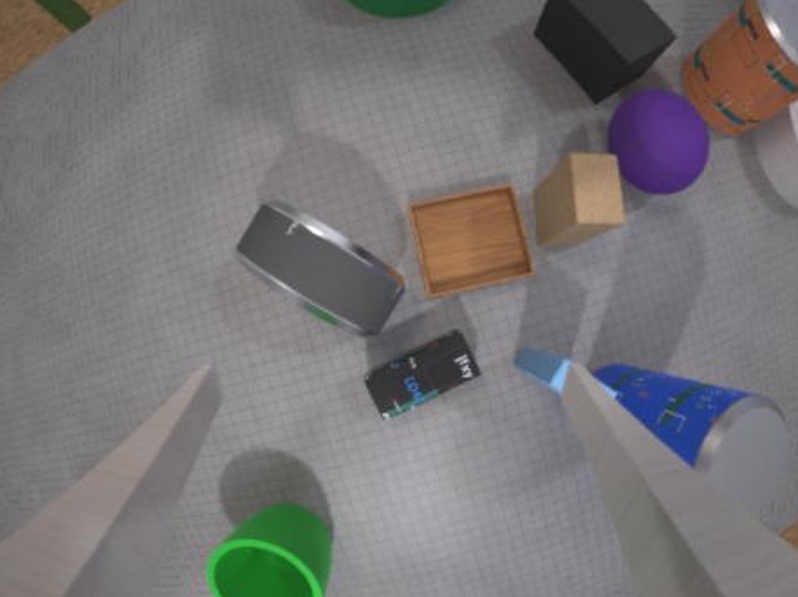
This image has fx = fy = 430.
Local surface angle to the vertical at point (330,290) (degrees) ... 65°
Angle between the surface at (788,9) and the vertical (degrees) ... 90°
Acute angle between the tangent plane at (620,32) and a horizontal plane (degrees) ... 0°
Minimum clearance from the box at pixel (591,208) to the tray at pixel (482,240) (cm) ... 0.9cm
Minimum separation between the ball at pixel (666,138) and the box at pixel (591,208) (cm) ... 2.5cm
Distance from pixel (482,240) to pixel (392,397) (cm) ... 10.7cm
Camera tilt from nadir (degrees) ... 3°
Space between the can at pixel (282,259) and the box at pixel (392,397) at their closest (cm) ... 1.9cm
